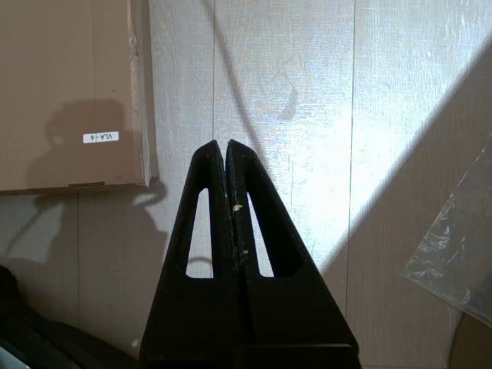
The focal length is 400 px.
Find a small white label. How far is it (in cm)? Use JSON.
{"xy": [100, 137], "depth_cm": 49.3}
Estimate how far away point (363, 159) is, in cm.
66.2
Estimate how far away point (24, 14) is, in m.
0.50
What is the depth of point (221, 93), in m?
0.66
